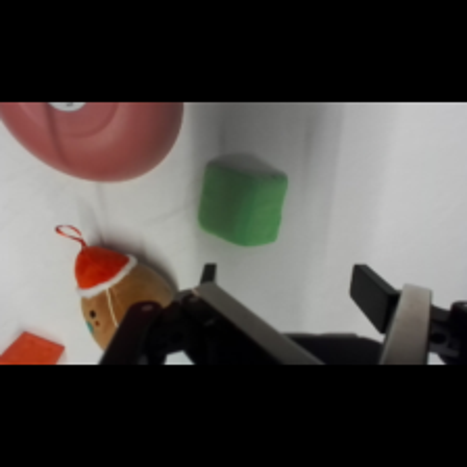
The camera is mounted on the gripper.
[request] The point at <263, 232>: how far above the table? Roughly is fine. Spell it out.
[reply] thirty-one millimetres
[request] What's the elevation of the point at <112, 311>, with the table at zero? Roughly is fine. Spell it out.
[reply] seventy-three millimetres
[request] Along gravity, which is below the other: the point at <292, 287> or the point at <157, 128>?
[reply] the point at <292, 287>
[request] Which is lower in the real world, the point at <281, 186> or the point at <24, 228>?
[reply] the point at <24, 228>
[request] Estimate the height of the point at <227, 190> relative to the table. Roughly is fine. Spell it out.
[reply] thirty-four millimetres
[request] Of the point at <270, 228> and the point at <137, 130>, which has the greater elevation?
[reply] the point at <137, 130>
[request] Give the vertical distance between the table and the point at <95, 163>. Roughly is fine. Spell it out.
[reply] forty-five millimetres
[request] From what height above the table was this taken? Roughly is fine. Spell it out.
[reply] three hundred one millimetres
